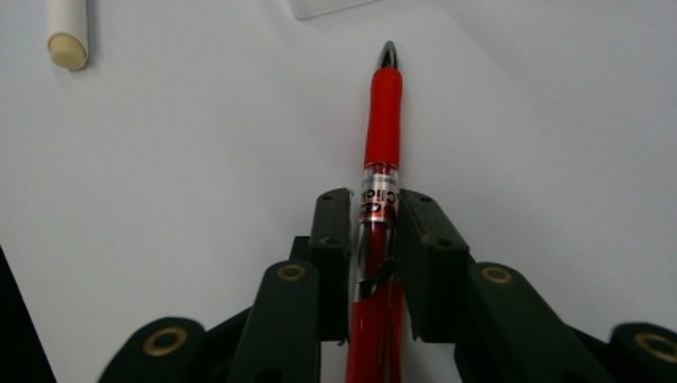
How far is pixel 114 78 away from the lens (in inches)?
5.38

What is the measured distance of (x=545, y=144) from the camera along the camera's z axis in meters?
0.127

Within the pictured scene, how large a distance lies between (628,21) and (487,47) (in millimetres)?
64

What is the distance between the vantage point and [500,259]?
0.113m

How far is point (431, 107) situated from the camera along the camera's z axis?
0.133m

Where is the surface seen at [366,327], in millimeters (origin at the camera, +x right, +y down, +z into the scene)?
(7, 34, 87)

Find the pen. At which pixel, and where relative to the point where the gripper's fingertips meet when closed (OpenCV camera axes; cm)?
(382, 150), offset (0.4, -2.0, -1.2)

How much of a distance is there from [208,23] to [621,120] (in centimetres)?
17.0

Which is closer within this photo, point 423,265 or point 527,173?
point 423,265

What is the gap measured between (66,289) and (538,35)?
20.0 centimetres

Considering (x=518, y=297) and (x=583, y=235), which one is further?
(x=583, y=235)

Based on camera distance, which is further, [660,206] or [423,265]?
[660,206]

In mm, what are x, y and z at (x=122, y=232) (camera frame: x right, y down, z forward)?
(-72, 13, 115)

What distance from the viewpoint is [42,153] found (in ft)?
0.410

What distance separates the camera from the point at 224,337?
6.3 centimetres

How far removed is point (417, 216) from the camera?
0.273 ft

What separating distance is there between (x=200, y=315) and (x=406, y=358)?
0.206 ft

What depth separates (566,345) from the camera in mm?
51
